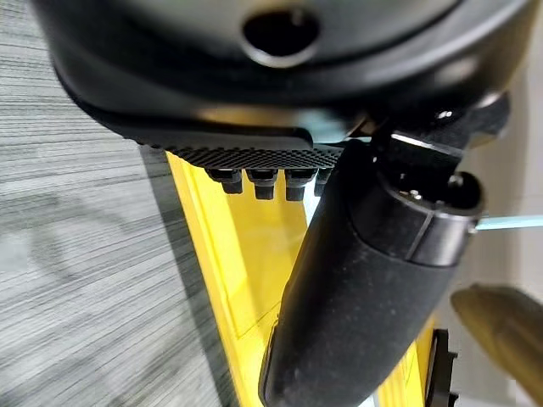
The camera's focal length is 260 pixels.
Check if the spot at <95, 322> is closer to camera than the spot at <11, 285>. True or false?

false

how far is it the spot at <302, 292> to the spot at <11, 285>

622 mm

Is distance camera to the spot at <129, 295> smaller than 350 mm? True or false?

false

Determine whether the spot at <302, 292> is positioned farther from the camera than the spot at <92, 204>. True or false?

false

Taking the spot at <92, 203> as the reference, how far behind it is the spot at <194, 313> in depth?

212 mm

